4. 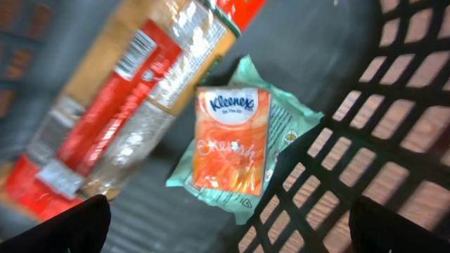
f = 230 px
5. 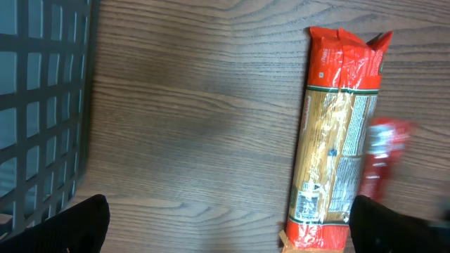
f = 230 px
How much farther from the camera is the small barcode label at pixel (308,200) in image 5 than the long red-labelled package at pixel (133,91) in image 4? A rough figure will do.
14 cm

